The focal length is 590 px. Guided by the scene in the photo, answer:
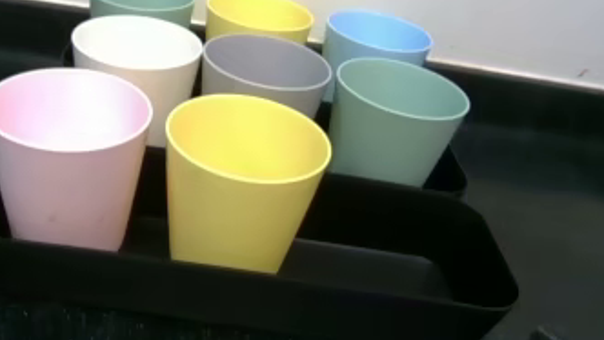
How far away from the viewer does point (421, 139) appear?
336mm

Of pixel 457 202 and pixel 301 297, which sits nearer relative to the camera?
pixel 301 297

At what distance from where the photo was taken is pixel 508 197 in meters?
0.452

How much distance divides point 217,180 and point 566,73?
15.08 inches

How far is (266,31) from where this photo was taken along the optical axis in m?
0.386

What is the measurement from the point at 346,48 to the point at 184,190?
0.196 meters

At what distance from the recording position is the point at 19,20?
442mm

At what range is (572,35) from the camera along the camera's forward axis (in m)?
0.506

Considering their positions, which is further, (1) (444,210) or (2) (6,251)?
(1) (444,210)

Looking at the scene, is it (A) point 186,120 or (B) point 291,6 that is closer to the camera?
(A) point 186,120

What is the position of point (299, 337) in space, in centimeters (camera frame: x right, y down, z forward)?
(-0.2, 8.2, 29.2)

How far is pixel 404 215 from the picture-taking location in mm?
348

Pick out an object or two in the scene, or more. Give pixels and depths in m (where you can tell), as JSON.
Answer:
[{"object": "yellow cup", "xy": [246, 179]}, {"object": "pink cup", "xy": [68, 160], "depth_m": 0.230}, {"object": "tray", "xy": [239, 295], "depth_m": 0.269}]

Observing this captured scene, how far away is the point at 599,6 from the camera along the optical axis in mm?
495

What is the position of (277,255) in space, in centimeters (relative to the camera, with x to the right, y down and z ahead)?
(-1.3, 4.1, 28.3)

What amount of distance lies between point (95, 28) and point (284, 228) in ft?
0.565

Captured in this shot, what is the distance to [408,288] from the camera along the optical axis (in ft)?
1.122

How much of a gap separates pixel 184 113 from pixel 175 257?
2.84 inches
